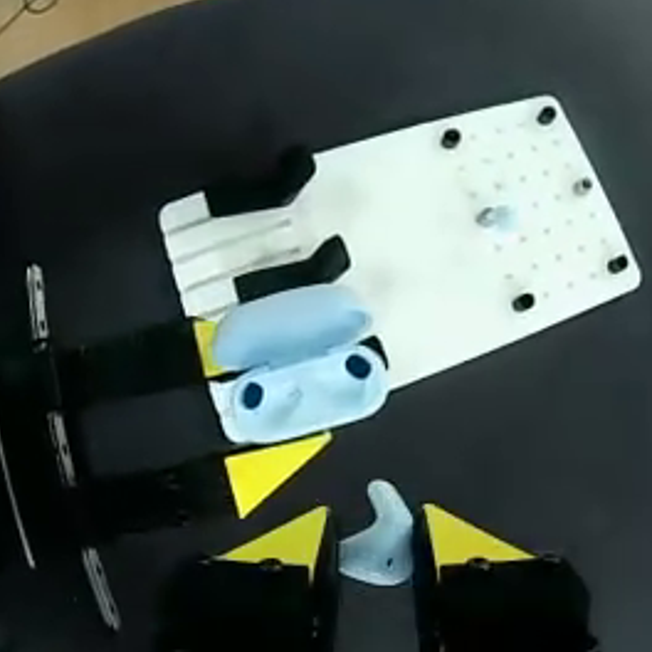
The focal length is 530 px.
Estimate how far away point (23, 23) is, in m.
1.09
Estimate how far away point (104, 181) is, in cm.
31.3
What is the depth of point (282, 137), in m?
0.33
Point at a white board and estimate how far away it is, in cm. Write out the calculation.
Position in the image: (438, 277)
Endpoints: (364, 142), (438, 370)
Size in the image = √((438 − 364)² + (370 − 142)²) = 240 px
Physical size ≈ 15.7 cm
Depth = focal length × physical size ÷ size in the image = 530 × 15.7 ÷ 240 = 34.7 cm
